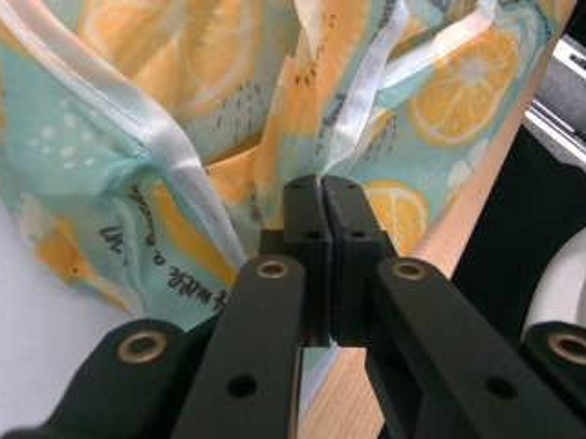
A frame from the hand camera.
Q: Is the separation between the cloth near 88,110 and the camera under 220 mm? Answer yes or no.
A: yes
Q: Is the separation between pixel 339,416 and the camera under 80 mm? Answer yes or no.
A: no
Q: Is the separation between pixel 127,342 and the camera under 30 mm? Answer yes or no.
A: no
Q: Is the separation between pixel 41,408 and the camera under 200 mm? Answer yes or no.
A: yes
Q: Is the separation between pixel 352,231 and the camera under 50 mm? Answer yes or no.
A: no
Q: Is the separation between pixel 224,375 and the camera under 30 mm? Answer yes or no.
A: no
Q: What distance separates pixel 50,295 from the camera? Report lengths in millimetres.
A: Pixel 50,295 appears at a camera distance of 140 mm.
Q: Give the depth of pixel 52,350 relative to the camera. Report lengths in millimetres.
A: Relative to the camera, pixel 52,350 sits at a depth of 134 mm.
